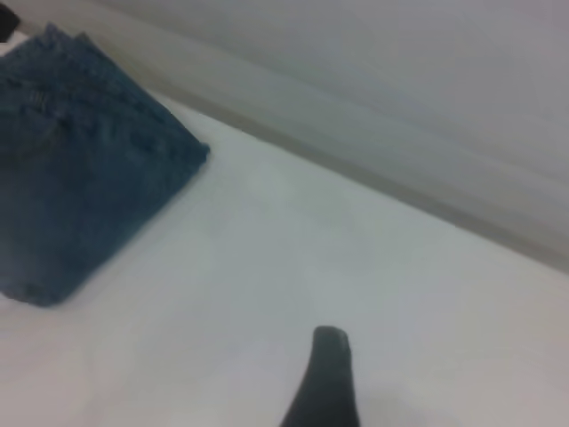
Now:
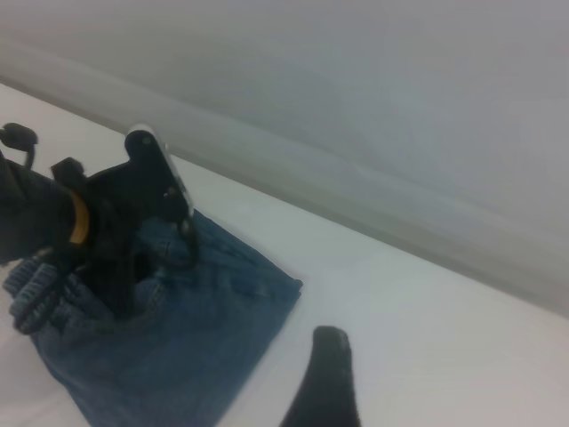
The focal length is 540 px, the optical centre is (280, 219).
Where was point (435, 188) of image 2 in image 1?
[447, 138]
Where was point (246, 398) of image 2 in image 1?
[235, 364]
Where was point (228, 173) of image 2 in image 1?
[220, 116]
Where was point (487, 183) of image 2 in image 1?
[506, 135]
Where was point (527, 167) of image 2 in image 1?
[553, 119]
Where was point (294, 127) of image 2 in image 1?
[292, 67]
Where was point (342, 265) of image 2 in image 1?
[341, 222]
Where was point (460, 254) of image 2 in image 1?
[469, 209]
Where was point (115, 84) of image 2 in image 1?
[92, 12]
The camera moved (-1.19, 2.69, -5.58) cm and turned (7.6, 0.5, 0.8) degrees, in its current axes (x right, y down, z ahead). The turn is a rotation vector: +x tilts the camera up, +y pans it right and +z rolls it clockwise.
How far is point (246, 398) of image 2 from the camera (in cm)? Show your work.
Match in image 1: (235, 364)
Lens distortion: small
With the camera's turn undone = (235, 364) rotated by (-7.6, -0.5, -0.8) degrees = (231, 445)
Disparity in y = 445 - 398 = 47 px
Pixels from centre = 445 - 219 = 226 px
Depth = (focal length × move down - pixels from centre × move ahead) / disparity = (540 × 2.69 - 226 × (-5.58)) / 47 = (1452.6 - (-1261.08)) / 47 = 2713.68 / 47 = 57.7 cm
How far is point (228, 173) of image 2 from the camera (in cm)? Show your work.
Match in image 1: (220, 116)
Lens distortion: small
With the camera's turn undone = (220, 116) rotated by (-7.6, -0.5, -0.8) degrees = (215, 190)
Disparity in y = 190 - 173 = 17 px
Pixels from centre = 190 - 219 = -29 px
Depth = (focal length × move down - pixels from centre × move ahead) / disparity = (540 × 2.69 - (-29) × (-5.58)) / 17 = (1452.6 - 161.82) / 17 = 1290.78 / 17 = 75.9 cm
